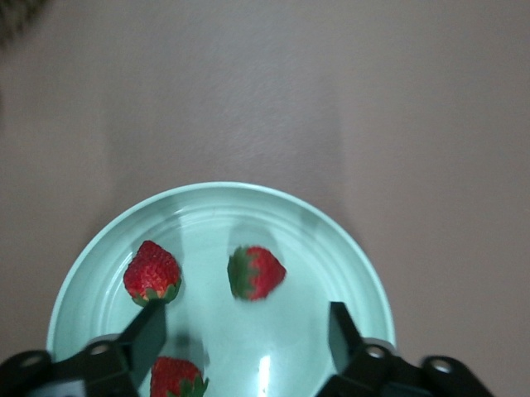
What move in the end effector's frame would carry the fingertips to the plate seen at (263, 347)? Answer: 0.8 cm to the right, then 3.5 cm down, then 3.9 cm forward.
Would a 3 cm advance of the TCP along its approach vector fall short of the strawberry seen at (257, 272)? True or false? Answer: False.
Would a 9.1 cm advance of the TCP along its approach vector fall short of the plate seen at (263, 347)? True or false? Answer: False.
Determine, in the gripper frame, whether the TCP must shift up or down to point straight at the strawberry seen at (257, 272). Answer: Up.
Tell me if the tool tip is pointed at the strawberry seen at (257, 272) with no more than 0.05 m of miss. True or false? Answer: True.
